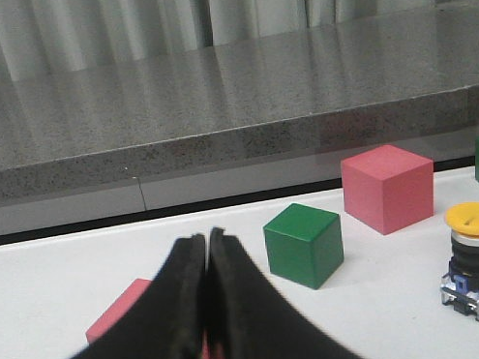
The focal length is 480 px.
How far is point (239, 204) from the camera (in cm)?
57.5
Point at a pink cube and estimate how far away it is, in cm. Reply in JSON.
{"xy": [386, 179], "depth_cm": 43.9}
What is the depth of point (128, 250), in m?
0.523
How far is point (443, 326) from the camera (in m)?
0.350
